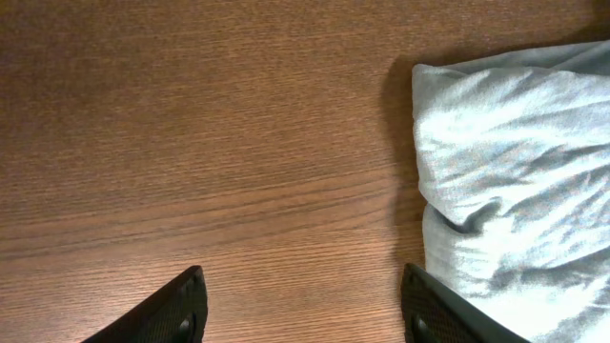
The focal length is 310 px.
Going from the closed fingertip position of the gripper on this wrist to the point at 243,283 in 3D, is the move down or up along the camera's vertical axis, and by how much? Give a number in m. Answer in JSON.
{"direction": "down", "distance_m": 0.035}

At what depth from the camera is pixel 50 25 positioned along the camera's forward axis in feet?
0.563

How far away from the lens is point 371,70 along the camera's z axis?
183mm

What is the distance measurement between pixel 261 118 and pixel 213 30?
5.7 centimetres

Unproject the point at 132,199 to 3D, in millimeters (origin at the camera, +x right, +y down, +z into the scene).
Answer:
(-104, 16, 183)

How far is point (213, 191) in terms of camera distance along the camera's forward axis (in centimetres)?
18.5

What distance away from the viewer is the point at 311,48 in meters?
0.180

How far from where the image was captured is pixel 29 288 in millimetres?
185

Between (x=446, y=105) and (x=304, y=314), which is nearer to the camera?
(x=446, y=105)

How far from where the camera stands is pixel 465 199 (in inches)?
6.75

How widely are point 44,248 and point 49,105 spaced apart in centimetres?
8.5

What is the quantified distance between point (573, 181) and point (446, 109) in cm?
8.6

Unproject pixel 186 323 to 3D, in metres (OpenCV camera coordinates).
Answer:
(-0.032, 0.040, 0.081)

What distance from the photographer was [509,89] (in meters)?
0.173

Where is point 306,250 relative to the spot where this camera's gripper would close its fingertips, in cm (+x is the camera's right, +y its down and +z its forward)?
(0.1, 1.5, 9.6)

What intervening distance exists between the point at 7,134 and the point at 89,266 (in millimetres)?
89

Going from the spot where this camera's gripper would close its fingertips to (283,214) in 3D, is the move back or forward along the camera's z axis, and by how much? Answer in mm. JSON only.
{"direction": "forward", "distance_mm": 93}

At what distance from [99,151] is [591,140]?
285 mm

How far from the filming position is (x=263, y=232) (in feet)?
0.620

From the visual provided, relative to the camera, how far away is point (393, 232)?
193mm

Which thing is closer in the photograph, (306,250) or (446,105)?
(446,105)

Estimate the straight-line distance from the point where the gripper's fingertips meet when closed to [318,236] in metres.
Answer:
0.096

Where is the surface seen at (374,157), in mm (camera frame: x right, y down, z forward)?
(41, -9, 188)

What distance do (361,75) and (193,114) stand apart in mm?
102
